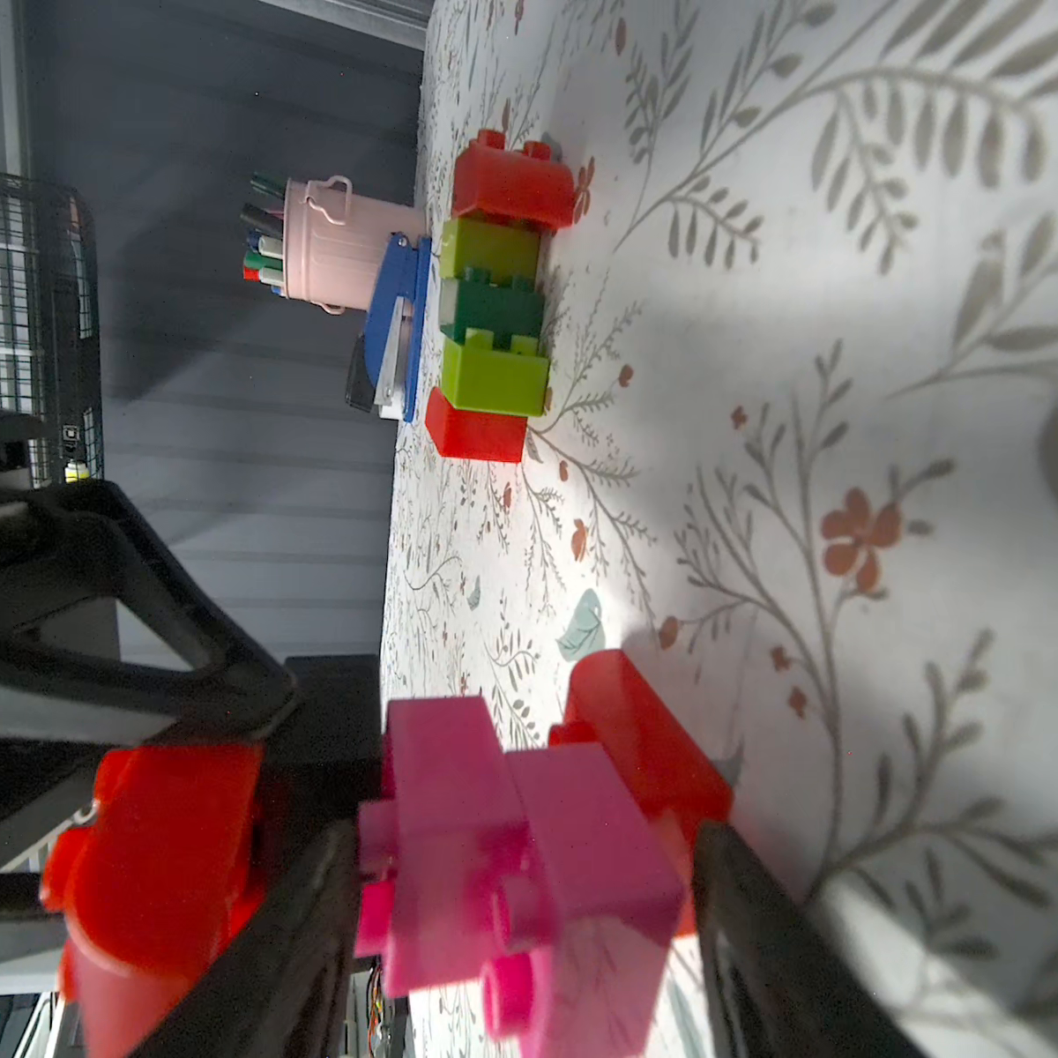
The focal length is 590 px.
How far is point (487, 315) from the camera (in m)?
0.20
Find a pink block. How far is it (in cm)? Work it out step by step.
Pixel: (590, 905)
Opposite edges: (494, 893), (678, 914)
Span in pixels = √((678 - 494)² + (914 - 893)²) = 185 px
True span ≈ 2.7 cm
Depth = focal length · true span / span in pixels = 590 · 2.7 / 185 = 8.6 cm
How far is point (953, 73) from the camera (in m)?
0.07
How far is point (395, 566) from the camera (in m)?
0.63
